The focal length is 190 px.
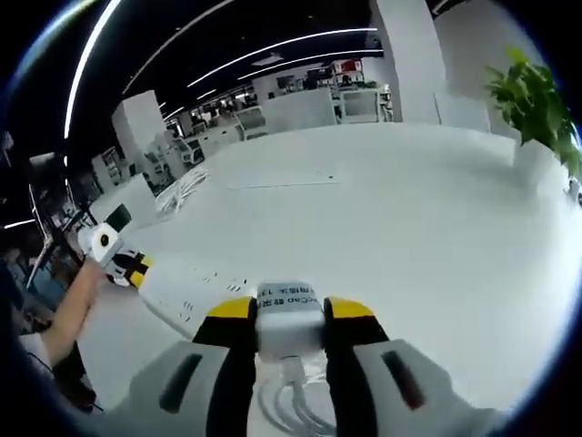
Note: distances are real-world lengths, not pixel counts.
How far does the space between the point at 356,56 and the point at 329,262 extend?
500.3 cm

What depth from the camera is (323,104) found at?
1.05 meters

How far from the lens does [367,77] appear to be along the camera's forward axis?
131.68 inches

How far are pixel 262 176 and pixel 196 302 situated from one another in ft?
1.24

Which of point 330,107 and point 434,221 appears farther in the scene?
point 330,107

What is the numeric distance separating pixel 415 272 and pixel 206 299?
0.758 ft

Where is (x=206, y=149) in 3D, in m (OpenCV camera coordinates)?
(-1.331, -1.054, 2.718)

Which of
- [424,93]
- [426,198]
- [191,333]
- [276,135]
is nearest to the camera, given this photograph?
[191,333]

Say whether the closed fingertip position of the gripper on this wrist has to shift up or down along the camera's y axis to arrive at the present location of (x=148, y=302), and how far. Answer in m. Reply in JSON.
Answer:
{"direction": "down", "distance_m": 0.069}

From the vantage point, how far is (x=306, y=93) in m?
1.04

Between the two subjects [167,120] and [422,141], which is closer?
[422,141]

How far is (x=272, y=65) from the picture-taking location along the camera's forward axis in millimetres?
3664

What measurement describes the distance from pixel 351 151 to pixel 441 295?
17.94 inches

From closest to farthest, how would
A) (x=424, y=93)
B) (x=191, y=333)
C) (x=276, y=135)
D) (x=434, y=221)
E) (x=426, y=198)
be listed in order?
(x=191, y=333)
(x=434, y=221)
(x=426, y=198)
(x=276, y=135)
(x=424, y=93)

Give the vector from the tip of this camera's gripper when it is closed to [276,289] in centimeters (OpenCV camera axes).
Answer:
(-1.9, -1.5, -2.6)

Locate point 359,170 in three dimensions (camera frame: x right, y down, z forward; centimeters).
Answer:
(15.3, -10.1, 40.0)

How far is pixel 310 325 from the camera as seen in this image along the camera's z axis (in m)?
0.08

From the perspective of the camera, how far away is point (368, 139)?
1.897 feet

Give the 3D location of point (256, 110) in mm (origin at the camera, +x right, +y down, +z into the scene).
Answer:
(-434, -1355, 2178)

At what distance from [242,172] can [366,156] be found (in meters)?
0.36

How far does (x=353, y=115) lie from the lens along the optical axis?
190.4 cm

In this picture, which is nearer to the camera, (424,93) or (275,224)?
(275,224)

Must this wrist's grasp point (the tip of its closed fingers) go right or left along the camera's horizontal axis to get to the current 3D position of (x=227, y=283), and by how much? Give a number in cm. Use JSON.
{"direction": "left", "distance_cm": 8.1}

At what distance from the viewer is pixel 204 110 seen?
14.132 ft

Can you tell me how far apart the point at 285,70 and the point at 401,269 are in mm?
5112

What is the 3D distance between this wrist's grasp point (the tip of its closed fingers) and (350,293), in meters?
0.08

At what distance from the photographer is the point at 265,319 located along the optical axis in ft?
0.26
